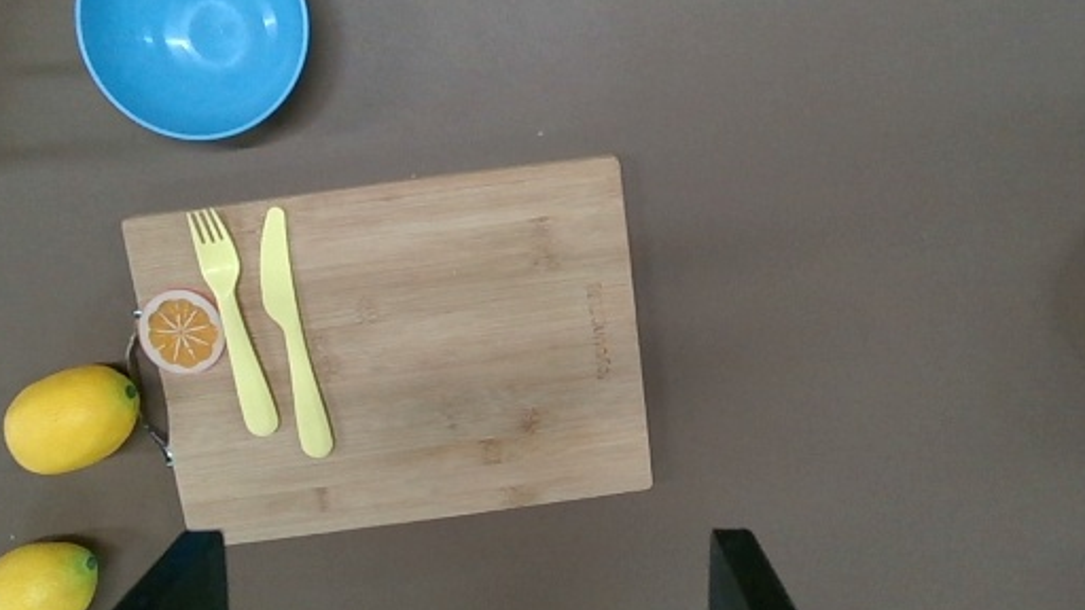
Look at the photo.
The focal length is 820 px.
How wide is the orange at pixel x=179, y=323 where the fingers would close on it? Answer: ~55 millimeters.
How wide is the cutting board at pixel x=469, y=318 from the gripper's point of view? Answer: ~323 millimeters.
In this picture, how far from the camera is the orange at pixel x=179, y=323? Answer: ~545 millimeters.
